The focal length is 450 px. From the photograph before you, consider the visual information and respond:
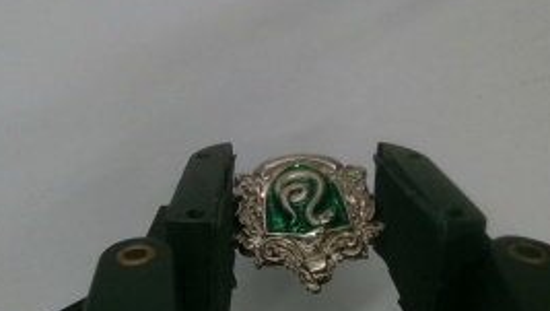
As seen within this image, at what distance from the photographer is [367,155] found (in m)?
0.155

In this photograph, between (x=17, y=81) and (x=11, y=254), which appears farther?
(x=17, y=81)

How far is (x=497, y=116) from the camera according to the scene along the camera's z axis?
16.3 centimetres

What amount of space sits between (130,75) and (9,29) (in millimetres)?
57

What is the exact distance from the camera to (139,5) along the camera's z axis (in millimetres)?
182

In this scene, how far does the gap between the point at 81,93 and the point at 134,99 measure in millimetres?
21

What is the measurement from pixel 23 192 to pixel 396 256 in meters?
0.124

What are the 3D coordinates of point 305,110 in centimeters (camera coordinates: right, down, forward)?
(1.1, -1.6, 16.2)

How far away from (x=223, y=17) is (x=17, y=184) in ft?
0.325

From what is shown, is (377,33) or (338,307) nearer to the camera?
(338,307)

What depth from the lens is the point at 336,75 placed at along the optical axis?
0.169 meters

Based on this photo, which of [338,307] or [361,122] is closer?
[338,307]

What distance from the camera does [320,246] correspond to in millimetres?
83

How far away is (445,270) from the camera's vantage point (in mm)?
73

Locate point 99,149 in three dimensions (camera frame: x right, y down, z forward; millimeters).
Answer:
(-61, -2, 154)

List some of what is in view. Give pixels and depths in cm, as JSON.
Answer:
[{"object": "small silver badge", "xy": [303, 217], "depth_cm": 8.6}]

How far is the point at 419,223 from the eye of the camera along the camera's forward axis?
0.078 m

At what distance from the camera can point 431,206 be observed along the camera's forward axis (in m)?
0.075
